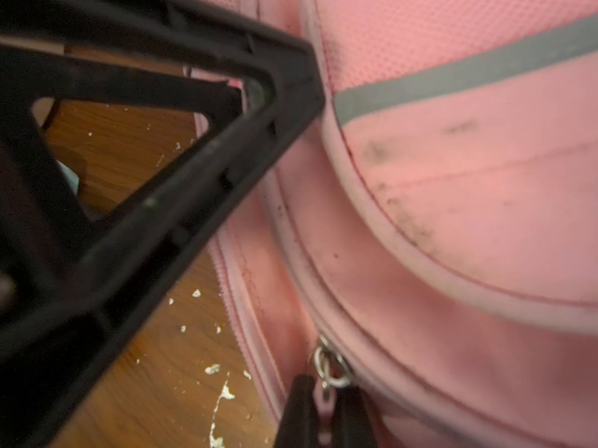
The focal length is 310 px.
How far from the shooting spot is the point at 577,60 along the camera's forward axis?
65 millimetres

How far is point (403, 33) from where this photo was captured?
0.078 meters

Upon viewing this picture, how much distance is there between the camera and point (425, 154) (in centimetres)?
7.5

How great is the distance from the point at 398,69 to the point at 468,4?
0.019 m

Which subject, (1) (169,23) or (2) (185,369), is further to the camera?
(2) (185,369)

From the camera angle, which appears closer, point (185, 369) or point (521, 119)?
point (521, 119)

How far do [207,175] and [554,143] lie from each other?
0.074 meters

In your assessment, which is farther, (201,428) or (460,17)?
(201,428)

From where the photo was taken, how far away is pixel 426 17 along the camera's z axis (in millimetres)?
76

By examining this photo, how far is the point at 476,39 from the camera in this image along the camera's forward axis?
2.81 inches

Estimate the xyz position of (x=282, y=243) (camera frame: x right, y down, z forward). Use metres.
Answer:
(-0.005, 0.006, 0.103)

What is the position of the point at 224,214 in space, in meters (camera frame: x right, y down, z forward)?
(-0.017, -0.002, 0.071)

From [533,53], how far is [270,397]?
120 millimetres

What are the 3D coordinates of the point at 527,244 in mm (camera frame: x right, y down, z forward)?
(47, 4, 64)

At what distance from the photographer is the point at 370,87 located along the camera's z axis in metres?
0.081

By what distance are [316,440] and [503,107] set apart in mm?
82

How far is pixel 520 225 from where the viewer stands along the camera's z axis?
65 mm

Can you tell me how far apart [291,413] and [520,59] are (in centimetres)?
9.5

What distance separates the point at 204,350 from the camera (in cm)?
19.4

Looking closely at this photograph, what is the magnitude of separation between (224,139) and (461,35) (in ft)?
0.199

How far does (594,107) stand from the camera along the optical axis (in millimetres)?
63
